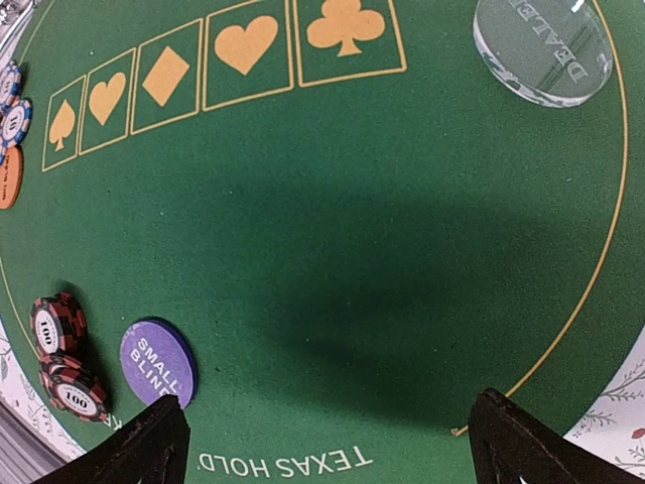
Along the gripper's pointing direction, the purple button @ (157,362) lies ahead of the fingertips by 4.0 centimeters.
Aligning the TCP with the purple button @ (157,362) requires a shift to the left.
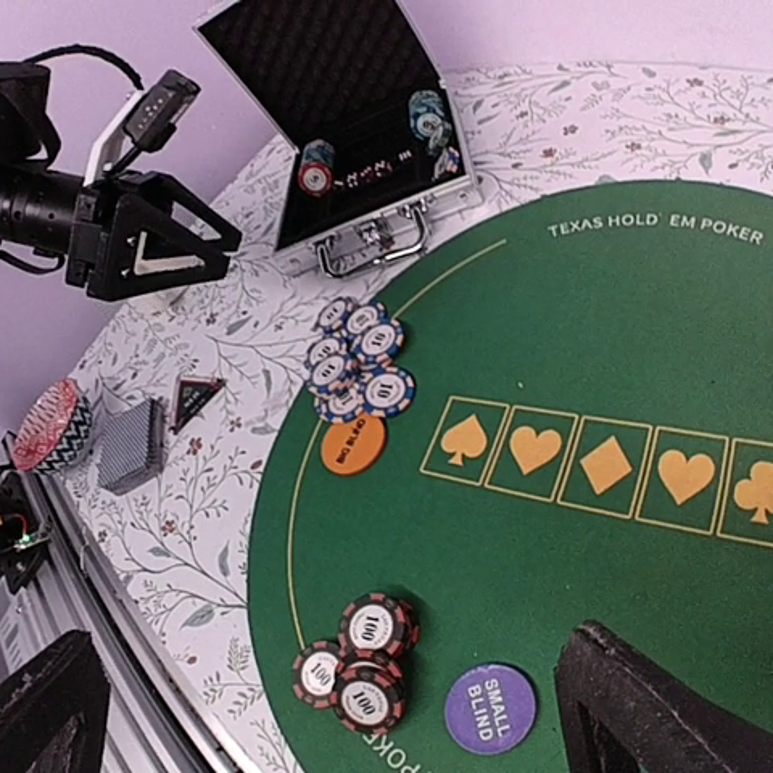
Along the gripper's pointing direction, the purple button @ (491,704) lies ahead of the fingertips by 7.7 centimeters.
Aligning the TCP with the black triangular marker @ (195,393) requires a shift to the left.
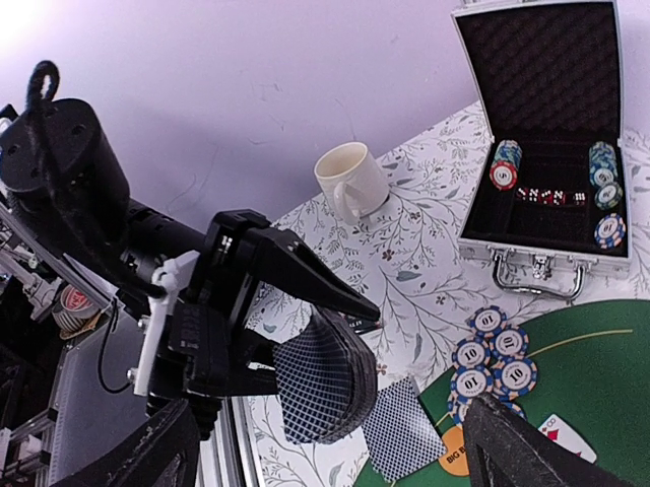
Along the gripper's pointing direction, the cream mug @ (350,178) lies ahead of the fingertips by 42.1 centimeters.
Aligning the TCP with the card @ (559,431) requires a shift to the right.
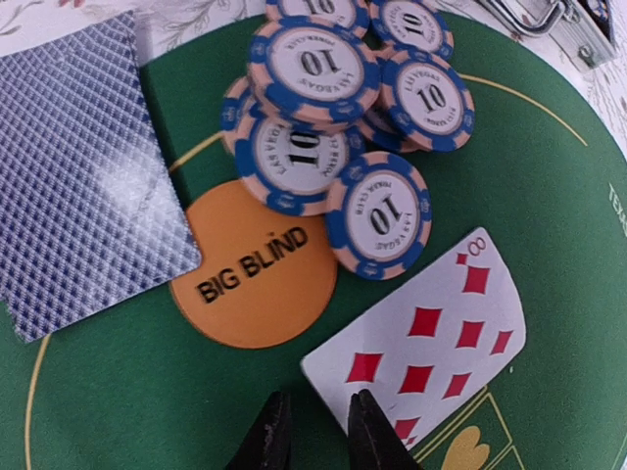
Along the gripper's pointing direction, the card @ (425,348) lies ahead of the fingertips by 1.7 centimeters.
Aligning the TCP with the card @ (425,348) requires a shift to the right.
